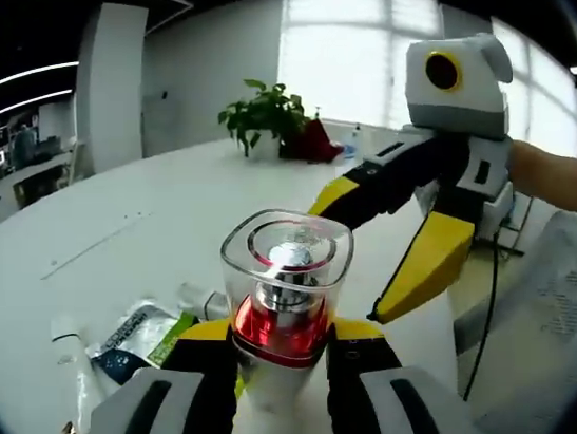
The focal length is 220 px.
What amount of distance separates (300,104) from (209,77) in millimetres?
2110

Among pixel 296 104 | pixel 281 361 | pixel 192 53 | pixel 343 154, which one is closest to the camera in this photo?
pixel 281 361

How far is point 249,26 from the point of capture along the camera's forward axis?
188.8cm

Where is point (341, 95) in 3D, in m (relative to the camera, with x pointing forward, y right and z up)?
(1.976, 0.538, 1.218)

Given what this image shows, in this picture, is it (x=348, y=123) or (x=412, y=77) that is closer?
(x=412, y=77)

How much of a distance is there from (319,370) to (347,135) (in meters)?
1.399

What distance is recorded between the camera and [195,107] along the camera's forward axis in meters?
2.483

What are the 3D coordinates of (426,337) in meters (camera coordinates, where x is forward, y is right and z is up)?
(0.199, 0.165, -0.141)

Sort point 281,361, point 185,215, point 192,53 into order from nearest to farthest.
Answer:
point 281,361, point 185,215, point 192,53

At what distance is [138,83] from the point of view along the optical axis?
1.963 meters

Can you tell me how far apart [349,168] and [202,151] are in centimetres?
74.0

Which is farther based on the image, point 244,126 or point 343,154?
point 343,154

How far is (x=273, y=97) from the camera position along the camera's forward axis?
2.605ft

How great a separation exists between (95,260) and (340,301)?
38.2 cm

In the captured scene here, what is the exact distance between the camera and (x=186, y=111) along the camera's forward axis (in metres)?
2.538

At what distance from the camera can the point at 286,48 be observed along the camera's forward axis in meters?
1.915

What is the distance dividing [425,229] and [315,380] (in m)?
0.171

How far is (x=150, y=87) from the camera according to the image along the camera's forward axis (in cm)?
251.2

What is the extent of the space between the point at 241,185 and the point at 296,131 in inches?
15.02

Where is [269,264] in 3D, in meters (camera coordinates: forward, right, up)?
(0.061, -0.005, -0.013)

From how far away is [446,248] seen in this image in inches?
2.44

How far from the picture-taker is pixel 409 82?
12.0cm

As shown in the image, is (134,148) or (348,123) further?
(134,148)
